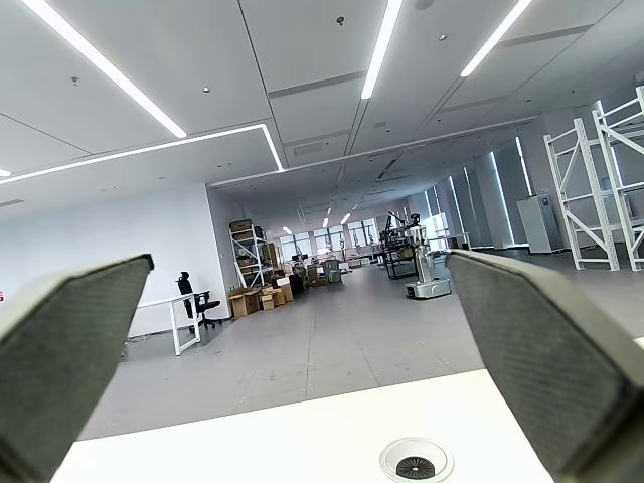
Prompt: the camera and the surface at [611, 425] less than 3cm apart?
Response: no

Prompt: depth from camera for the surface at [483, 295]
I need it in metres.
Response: 0.074m from the camera.

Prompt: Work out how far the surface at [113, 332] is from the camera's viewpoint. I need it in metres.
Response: 0.074m.

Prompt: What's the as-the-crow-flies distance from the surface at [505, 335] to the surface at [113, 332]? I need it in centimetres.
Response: Straight line: 9.0cm.

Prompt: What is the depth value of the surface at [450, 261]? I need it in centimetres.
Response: Roughly 9.0cm.

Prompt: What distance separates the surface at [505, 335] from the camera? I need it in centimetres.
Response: I'd estimate 6.6cm.

